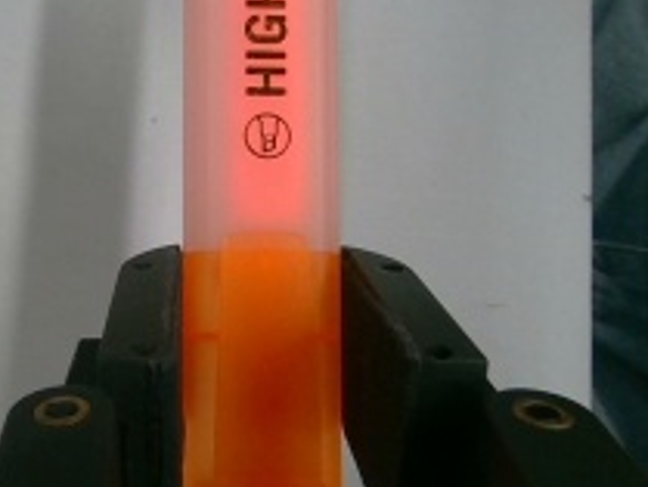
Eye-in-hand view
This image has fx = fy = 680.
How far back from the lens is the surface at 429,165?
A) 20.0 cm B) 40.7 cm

A) 20.0 cm

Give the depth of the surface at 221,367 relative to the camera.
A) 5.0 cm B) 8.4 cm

B) 8.4 cm

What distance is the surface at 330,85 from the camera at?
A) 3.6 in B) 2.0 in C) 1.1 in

A) 3.6 in

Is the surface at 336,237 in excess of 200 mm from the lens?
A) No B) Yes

A) No

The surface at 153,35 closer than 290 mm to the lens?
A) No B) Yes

B) Yes

